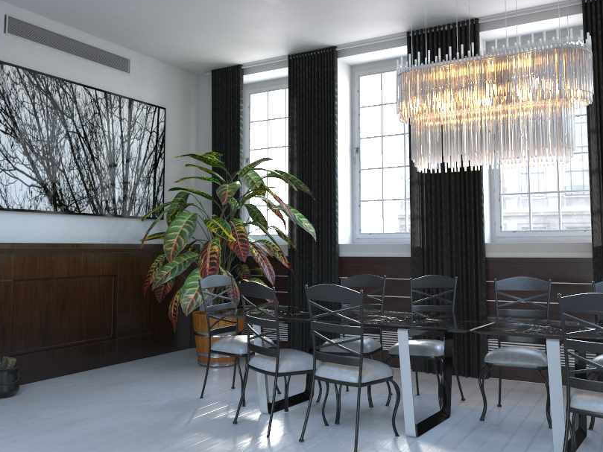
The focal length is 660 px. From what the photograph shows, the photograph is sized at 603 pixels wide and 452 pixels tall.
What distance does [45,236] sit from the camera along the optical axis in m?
6.08

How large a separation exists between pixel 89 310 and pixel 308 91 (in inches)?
125

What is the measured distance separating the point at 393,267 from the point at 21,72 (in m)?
3.89

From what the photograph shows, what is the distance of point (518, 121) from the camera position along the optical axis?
396 centimetres

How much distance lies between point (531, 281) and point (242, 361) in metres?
3.27

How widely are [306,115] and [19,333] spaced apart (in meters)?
3.52

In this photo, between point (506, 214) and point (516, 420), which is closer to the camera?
point (516, 420)

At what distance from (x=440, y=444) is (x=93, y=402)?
2.68 metres

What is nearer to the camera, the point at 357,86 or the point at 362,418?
the point at 362,418

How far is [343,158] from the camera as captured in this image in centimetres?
711

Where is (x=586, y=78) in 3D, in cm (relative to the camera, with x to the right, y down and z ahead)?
(168, -87, 382)

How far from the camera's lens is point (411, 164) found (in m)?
6.39

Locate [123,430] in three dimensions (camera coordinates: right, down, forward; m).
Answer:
(-1.14, 1.31, 4.35)

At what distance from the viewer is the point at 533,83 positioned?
3865mm

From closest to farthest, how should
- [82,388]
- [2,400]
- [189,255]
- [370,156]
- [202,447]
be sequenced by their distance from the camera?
[202,447] → [2,400] → [82,388] → [189,255] → [370,156]

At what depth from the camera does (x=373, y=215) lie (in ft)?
23.3

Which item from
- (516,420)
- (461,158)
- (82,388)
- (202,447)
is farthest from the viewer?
(461,158)

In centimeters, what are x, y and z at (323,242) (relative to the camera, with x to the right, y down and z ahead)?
(23, 17, 692)

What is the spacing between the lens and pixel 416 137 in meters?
4.41

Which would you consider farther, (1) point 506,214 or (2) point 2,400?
(1) point 506,214

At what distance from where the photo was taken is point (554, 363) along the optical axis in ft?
11.9

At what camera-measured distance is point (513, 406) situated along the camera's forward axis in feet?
16.2

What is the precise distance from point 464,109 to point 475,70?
0.39m
